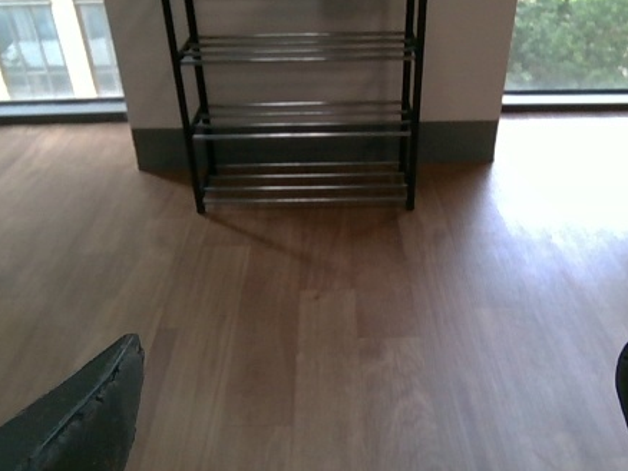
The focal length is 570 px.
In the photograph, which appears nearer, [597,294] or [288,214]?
[597,294]

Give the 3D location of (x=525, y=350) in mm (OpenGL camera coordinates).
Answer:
(332, -180, -884)

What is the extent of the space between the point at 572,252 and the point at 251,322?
2.083 feet

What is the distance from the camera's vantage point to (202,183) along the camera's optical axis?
53.72 inches

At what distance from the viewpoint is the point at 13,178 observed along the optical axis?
1.41m

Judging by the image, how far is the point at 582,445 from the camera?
741mm

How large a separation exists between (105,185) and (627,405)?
139.6 cm

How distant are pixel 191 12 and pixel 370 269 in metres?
0.68

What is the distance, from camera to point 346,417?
0.79 m

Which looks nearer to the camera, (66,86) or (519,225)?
(519,225)

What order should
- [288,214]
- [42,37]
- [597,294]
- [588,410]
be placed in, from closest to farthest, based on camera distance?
[588,410] < [597,294] < [288,214] < [42,37]

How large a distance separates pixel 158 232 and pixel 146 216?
0.08 metres

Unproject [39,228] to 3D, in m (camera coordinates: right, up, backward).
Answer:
(-0.577, 0.015, -1.217)

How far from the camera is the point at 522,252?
1101 millimetres

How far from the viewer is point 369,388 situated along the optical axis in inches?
32.84

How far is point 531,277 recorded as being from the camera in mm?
1035

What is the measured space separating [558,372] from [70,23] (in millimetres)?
1606

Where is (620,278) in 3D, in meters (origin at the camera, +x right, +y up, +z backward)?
(0.561, -0.079, -1.023)

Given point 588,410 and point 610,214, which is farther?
point 610,214

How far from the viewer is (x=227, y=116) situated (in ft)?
4.57

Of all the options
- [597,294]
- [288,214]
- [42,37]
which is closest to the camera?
[597,294]

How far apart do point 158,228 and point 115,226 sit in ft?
0.31

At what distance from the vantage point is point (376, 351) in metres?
0.89
